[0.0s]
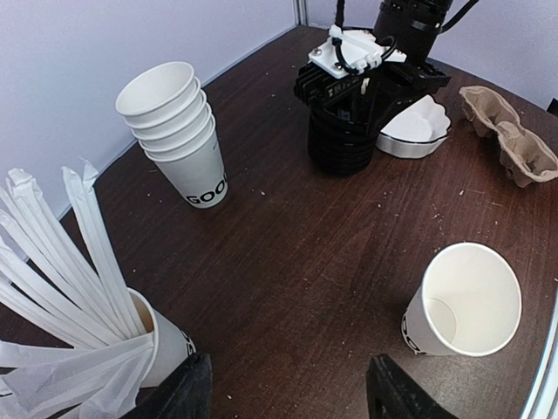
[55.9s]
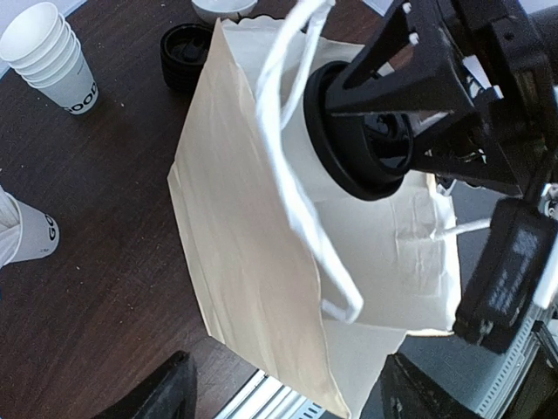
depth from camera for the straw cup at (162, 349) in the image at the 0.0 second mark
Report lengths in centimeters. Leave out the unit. 19.6
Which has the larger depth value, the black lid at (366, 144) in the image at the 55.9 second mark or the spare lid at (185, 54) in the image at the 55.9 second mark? spare lid
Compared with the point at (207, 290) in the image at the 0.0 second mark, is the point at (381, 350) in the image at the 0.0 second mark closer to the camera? Yep
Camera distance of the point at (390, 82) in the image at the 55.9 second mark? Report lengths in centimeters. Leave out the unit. 9.7
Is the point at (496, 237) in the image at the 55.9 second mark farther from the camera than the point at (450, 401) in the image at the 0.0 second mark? Nope
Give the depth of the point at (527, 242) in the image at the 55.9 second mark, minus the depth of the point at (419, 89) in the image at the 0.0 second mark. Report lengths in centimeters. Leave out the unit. -14.3
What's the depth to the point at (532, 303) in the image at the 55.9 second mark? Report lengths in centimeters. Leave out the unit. 6.7
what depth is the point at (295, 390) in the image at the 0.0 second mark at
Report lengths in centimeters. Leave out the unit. 25.5
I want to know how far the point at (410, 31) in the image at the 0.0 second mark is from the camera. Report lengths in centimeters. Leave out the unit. 19.9
